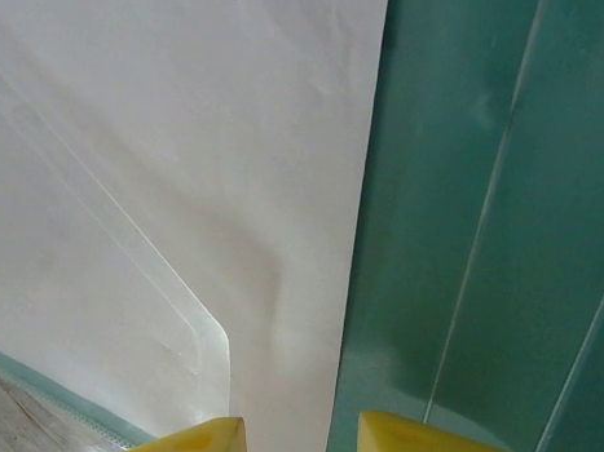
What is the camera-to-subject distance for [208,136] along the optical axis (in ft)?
0.332

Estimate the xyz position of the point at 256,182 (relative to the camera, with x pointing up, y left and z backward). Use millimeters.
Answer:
(8, 9, -100)

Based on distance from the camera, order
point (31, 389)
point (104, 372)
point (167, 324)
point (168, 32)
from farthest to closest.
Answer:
point (31, 389), point (104, 372), point (167, 324), point (168, 32)

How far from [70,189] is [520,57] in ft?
0.348

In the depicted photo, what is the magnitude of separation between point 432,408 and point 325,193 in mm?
48

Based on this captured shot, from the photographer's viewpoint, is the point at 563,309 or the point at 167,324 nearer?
the point at 563,309

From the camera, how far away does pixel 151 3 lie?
3.80 inches

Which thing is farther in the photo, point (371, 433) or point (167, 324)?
point (167, 324)

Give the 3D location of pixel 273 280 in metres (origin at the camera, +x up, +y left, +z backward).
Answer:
(-0.012, 0.006, -0.107)

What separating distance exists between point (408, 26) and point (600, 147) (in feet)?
0.107

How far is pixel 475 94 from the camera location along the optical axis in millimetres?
76

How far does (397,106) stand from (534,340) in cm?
4.5

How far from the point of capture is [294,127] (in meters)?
0.092

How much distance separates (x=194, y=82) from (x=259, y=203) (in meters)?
0.027

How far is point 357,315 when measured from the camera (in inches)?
3.93

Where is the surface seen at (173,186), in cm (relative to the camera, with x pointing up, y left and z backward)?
(0.9, 2.8, -11.0)

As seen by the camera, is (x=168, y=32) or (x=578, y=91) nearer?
(x=578, y=91)

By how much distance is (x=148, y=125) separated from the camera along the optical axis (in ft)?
0.353

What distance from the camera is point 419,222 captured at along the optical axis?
0.087m

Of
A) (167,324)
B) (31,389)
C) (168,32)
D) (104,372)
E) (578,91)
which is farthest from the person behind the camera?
(31,389)

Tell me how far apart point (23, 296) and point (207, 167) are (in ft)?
0.308

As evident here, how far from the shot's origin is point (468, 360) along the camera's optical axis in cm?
9.2

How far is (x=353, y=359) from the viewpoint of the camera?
0.104 m
